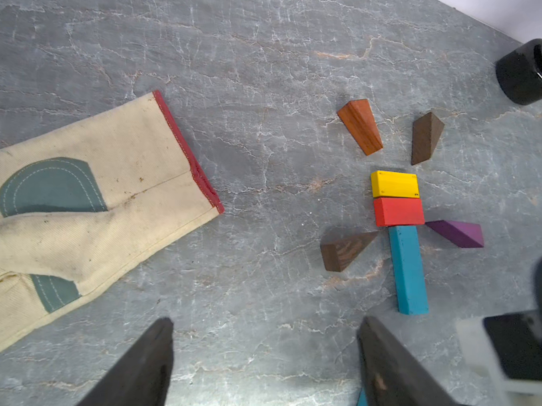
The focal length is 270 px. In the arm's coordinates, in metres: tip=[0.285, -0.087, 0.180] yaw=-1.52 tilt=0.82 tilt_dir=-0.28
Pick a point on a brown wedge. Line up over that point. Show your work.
Brown wedge: pixel (346, 251)
Spot straight below the gripper: (202, 292)
Error right in the image ≈ 0.136 m
Error up in the image ≈ 0.035 m
Image right, in the arm's axes = (cos(yaw), sin(yaw)) = (cos(-1.52), sin(-1.52)) = (0.051, -0.999)
Image up, in the arm's axes = (-sin(yaw), cos(yaw)) = (0.999, 0.051)
Move = error right × image right + error up × image up = 0.136 × (0.051, -0.999) + 0.035 × (0.999, 0.051) = (0.042, -0.134) m
Goal = tip + move = (0.285, -0.087) + (0.042, -0.134) = (0.327, -0.221) m
Length of the move = √(0.042² + (-0.134)²) = 0.140 m
Lined up to begin with (within 0.02 m)? 0.140 ≥ 0.02, so no
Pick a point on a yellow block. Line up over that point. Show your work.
Yellow block: pixel (394, 184)
Spot straight below the gripper: (202, 292)
Error right in the image ≈ 0.220 m
Error up in the image ≈ 0.110 m
Image right, in the arm's axes = (cos(yaw), sin(yaw)) = (cos(-1.52), sin(-1.52)) = (0.051, -0.999)
Image up, in the arm's axes = (-sin(yaw), cos(yaw)) = (0.999, 0.051)
Move = error right × image right + error up × image up = 0.220 × (0.051, -0.999) + 0.110 × (0.999, 0.051) = (0.121, -0.214) m
Goal = tip + move = (0.285, -0.087) + (0.121, -0.214) = (0.406, -0.301) m
Length of the move = √(0.121² + (-0.214)²) = 0.246 m
Lined up to begin with (within 0.02 m)? 0.246 ≥ 0.02, so no
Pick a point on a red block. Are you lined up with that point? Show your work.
Red block: pixel (398, 211)
Spot straight below the gripper: (202, 292)
Error right in the image ≈ 0.221 m
Error up in the image ≈ 0.079 m
Image right, in the arm's axes = (cos(yaw), sin(yaw)) = (cos(-1.52), sin(-1.52)) = (0.051, -0.999)
Image up, in the arm's axes = (-sin(yaw), cos(yaw)) = (0.999, 0.051)
Move = error right × image right + error up × image up = 0.221 × (0.051, -0.999) + 0.079 × (0.999, 0.051) = (0.090, -0.217) m
Goal = tip + move = (0.285, -0.087) + (0.090, -0.217) = (0.375, -0.304) m
Length of the move = √(0.090² + (-0.217)²) = 0.235 m
Lined up (within 0.02 m)? 0.235 ≥ 0.02, so no
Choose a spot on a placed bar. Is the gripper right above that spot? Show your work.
Placed bar: pixel (407, 270)
Spot straight below the gripper: (202, 292)
Error right in the image ≈ 0.223 m
Error up in the image ≈ 0.018 m
Image right, in the arm's axes = (cos(yaw), sin(yaw)) = (cos(-1.52), sin(-1.52)) = (0.051, -0.999)
Image up, in the arm's axes = (-sin(yaw), cos(yaw)) = (0.999, 0.051)
Move = error right × image right + error up × image up = 0.223 × (0.051, -0.999) + 0.018 × (0.999, 0.051) = (0.029, -0.222) m
Goal = tip + move = (0.285, -0.087) + (0.029, -0.222) = (0.314, -0.309) m
Length of the move = √(0.029² + (-0.222)²) = 0.224 m
Lined up (within 0.02 m)? 0.224 ≥ 0.02, so no
